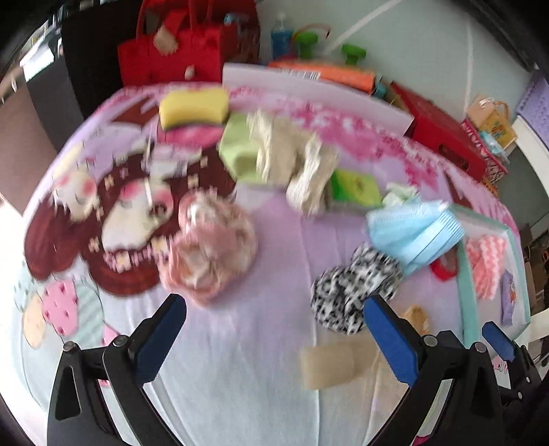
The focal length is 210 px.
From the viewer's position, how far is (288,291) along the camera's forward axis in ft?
0.550

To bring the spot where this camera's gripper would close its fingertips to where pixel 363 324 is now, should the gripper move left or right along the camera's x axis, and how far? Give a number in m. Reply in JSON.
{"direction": "right", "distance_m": 0.068}

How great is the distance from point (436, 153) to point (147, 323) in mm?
630

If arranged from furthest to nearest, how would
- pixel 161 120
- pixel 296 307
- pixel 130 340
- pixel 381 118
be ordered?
pixel 381 118, pixel 161 120, pixel 296 307, pixel 130 340

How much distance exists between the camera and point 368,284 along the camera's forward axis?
0.143 m

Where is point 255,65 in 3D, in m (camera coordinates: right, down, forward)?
(-0.053, -0.497, 0.466)

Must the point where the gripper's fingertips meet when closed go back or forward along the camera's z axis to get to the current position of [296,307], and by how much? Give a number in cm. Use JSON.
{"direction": "forward", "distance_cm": 3.2}

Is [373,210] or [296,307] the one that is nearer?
[296,307]

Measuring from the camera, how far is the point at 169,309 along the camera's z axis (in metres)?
0.088

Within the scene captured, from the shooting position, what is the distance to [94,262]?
5.73 inches

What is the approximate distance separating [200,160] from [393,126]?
0.387 m

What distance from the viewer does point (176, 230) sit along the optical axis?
0.176 m

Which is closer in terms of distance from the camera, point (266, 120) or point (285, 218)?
point (266, 120)

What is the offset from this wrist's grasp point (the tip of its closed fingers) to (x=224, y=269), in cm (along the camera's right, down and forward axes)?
(-3.5, -1.1, 1.9)

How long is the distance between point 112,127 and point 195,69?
22.9 cm

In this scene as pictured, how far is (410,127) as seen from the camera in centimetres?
38.6

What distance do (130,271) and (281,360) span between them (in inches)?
5.76

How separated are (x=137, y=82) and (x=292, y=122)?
42.1cm

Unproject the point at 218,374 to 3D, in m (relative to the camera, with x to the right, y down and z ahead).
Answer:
(-0.041, 0.103, 0.130)

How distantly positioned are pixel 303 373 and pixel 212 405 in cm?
7.6

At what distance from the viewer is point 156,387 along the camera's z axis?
114mm

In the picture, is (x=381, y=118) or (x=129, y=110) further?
(x=381, y=118)

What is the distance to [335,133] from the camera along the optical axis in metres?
0.284

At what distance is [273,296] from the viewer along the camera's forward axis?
16.4 centimetres

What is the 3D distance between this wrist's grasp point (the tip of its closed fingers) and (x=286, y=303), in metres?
0.039

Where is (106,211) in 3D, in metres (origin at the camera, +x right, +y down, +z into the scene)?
(-0.176, -0.026, 0.169)

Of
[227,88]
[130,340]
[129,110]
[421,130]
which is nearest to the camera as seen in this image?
[130,340]
